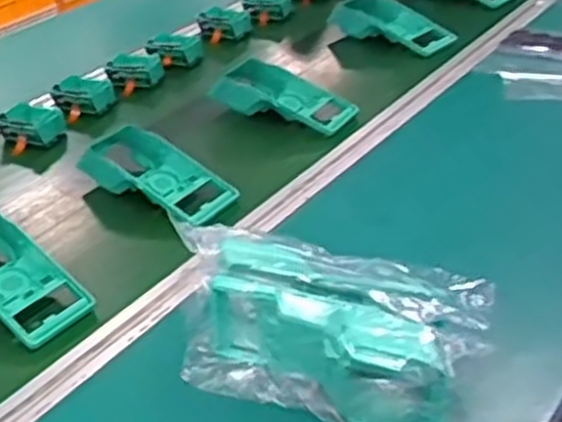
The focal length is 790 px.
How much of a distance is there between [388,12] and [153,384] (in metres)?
0.93

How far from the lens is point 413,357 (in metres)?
0.59

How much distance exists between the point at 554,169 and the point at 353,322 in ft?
2.47

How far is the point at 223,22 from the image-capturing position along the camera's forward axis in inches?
53.16

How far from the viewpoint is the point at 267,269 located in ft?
2.14

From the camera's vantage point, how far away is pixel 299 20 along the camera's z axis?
1555mm

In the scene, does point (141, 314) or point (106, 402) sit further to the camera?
point (141, 314)

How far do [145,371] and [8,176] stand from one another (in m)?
0.43

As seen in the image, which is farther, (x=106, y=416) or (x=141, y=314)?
(x=141, y=314)

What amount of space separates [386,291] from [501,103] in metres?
0.63

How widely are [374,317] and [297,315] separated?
0.06m

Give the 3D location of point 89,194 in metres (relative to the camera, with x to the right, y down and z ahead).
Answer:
(-0.228, -0.019, 0.930)

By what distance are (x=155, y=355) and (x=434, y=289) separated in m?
0.23

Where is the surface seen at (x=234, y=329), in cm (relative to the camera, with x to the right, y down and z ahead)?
(-4.1, 10.0, 69.3)

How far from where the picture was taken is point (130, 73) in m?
1.17

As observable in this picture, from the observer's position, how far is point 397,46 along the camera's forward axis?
1304 mm

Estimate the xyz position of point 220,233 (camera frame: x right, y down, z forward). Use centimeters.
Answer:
(-5.1, 1.9, 67.4)

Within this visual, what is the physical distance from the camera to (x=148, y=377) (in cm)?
64.9

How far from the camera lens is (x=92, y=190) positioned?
930mm

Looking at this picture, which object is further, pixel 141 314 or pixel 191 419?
pixel 141 314

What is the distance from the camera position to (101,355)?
67.9 centimetres
